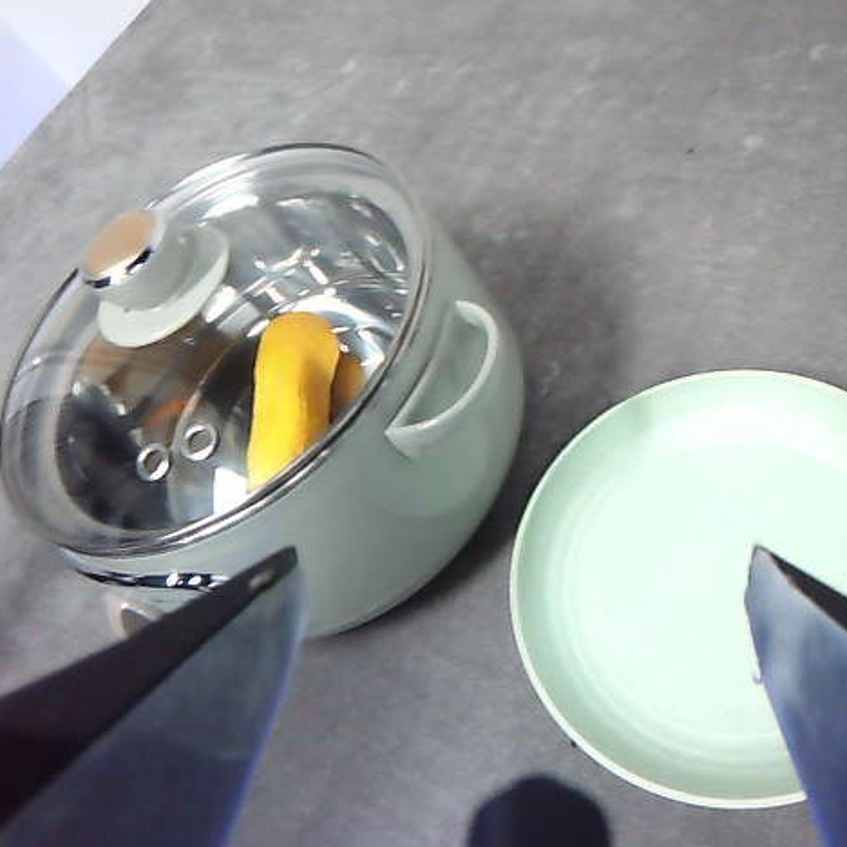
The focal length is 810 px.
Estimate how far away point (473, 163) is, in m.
0.613
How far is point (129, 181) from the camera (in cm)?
79.4
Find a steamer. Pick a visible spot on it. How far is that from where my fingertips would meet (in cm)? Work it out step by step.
Where the fingertips would meet: pixel (525, 567), depth: about 13.4 cm
Steamer: pixel (386, 466), depth: about 35.3 cm
Ahead = object depth - fingertip depth = 35.3 - 13.4 = 21.9 cm
Right of the fingertips: about -6.1 cm
Down from the fingertips: about -0.2 cm
Straight-line distance = sqrt(ahead^2 + right^2 + down^2) = sqrt(21.9^2 + (-6.1)^2 + (-0.2)^2) = 22.7 cm
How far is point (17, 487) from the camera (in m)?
0.372
